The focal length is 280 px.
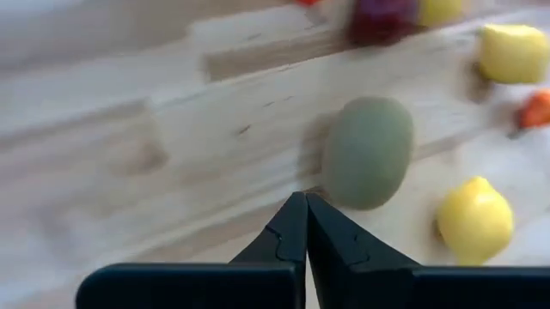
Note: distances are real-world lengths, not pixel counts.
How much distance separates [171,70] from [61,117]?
6.7 cm

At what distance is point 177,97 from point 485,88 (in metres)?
0.259

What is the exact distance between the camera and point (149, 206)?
0.537 feet

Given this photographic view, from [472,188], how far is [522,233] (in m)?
0.097

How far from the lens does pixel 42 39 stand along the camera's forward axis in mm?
160

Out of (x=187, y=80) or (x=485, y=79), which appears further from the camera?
(x=485, y=79)

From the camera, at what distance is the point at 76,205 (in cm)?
15.4

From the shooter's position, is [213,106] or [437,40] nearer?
[213,106]

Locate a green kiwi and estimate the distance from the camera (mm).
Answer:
[368, 152], 166 mm

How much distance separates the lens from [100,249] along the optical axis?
0.155m

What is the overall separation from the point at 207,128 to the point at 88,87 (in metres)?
0.073

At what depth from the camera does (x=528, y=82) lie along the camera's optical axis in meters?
0.221

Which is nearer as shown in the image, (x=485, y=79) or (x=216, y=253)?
(x=216, y=253)

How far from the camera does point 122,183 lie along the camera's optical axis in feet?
0.530

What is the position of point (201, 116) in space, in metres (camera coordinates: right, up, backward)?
(-0.048, 0.026, -0.178)

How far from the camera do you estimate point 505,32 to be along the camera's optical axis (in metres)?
0.215

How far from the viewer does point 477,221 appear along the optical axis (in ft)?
0.584

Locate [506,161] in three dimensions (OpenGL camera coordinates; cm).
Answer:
(20.0, -0.4, -24.0)
